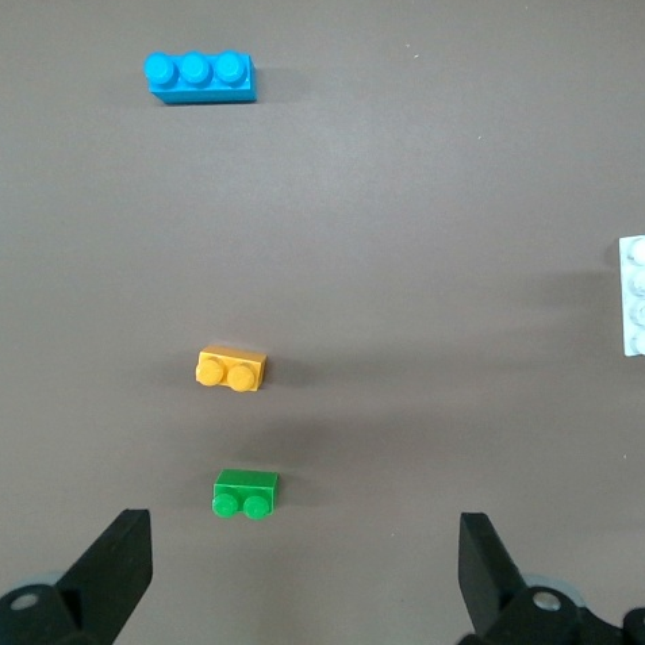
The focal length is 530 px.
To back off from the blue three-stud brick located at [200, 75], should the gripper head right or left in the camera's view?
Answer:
Right
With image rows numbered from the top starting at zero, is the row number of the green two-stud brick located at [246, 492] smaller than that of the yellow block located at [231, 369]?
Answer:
No
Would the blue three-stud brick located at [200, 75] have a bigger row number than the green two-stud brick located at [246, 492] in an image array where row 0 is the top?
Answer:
No
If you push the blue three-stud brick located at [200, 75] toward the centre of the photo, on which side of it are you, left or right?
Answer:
Left
